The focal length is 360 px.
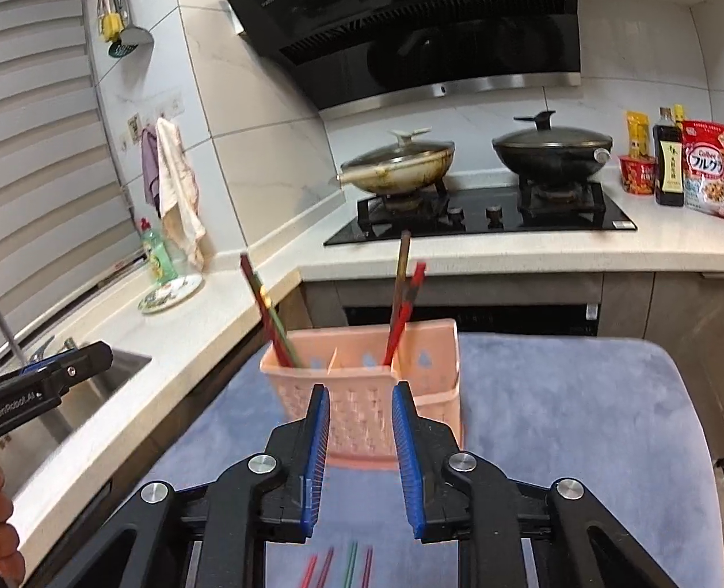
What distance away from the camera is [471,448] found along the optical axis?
1.170ft

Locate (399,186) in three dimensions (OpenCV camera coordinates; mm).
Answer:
(95, -272, 874)

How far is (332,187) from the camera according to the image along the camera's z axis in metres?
1.295

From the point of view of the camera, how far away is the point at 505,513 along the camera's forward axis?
5.9 centimetres

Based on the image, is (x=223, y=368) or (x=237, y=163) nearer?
(x=223, y=368)

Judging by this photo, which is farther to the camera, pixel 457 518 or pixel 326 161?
pixel 326 161

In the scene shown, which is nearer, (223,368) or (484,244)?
(223,368)

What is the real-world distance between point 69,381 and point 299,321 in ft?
2.378

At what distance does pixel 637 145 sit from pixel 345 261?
99.4 centimetres

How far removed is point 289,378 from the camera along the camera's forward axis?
325 millimetres

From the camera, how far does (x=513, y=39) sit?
0.754 m

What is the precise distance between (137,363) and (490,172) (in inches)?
44.95

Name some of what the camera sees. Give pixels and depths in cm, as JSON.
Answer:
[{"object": "pink utensil holder", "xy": [369, 388], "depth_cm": 30.6}, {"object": "blue-grey mat", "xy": [559, 411], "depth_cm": 36.4}]

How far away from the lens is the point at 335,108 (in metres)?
1.133

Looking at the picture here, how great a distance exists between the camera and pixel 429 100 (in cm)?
106.3

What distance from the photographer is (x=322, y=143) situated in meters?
1.232

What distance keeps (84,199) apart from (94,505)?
914mm

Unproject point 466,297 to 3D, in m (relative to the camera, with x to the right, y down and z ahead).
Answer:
(0.219, 0.007, 0.728)
